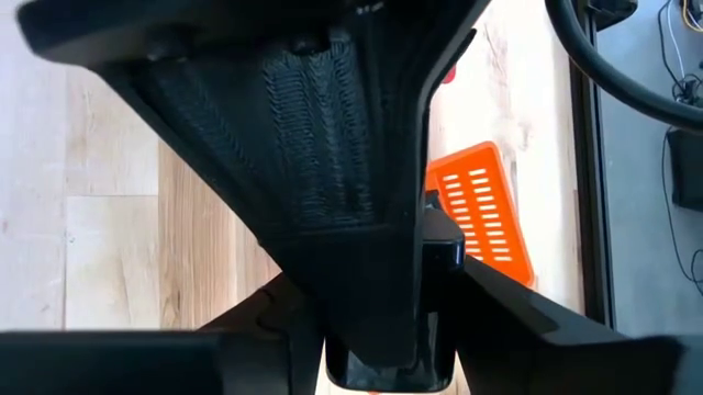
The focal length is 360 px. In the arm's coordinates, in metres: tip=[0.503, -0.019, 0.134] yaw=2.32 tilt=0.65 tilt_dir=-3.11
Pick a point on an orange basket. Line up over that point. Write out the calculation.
Orange basket: pixel (465, 175)
Going straight down, the gripper lands at: (271, 249)
Gap right in the image: about 0.142 m
Gap up in the image: about 0.056 m
Image right, in the arm's axes = (cos(yaw), sin(yaw)) = (cos(2.32), sin(2.32)) = (-0.681, 0.732)
Image up, in the arm's axes = (-sin(yaw), cos(yaw)) = (-0.732, -0.681)
Move = gap right * image right + gap up * image up = 0.142 * (-0.681, 0.732) + 0.056 * (-0.732, -0.681) = (-0.138, 0.066) m
Target = tip + move = (0.503, -0.019) + (-0.138, 0.066) = (0.365, 0.047) m
Distance to move = sqrt((-0.138)^2 + 0.066^2) = 0.153 m
Lined up already (within 0.02 m)? 0.153 >= 0.02, so no
